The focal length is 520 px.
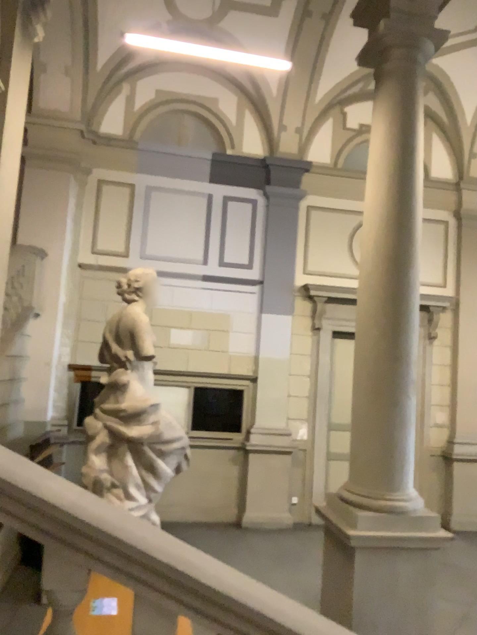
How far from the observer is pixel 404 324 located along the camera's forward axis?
4.38m

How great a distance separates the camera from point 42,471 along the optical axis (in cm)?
161

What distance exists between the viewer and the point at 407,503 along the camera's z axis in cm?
429

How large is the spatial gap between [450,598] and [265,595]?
3301 mm

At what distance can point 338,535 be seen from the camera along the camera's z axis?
4418mm

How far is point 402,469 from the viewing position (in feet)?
14.3

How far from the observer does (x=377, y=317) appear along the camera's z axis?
4484 mm

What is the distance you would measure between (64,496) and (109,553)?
8.2 inches

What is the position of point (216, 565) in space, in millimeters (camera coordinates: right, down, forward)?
(-72, 773, 1614)

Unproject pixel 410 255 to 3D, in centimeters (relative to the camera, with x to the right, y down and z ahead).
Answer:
(145, -51, 444)

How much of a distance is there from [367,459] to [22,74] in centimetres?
417

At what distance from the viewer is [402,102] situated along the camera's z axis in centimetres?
459

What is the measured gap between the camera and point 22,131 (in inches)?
172

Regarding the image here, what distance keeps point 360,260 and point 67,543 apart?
3757 mm

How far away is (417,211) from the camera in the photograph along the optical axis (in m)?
4.57

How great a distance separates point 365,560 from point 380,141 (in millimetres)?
3556

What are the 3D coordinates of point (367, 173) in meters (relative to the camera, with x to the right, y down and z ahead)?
(1.16, -1.29, 4.75)

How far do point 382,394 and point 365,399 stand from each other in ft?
0.49
